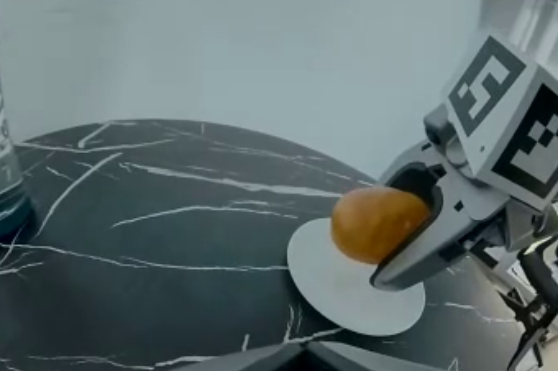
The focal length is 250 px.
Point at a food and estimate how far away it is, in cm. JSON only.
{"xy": [376, 224], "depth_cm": 18.2}
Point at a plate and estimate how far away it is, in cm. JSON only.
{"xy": [340, 296], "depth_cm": 22.5}
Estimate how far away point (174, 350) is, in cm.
14.6
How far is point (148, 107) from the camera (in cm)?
49.5
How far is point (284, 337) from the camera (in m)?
0.18
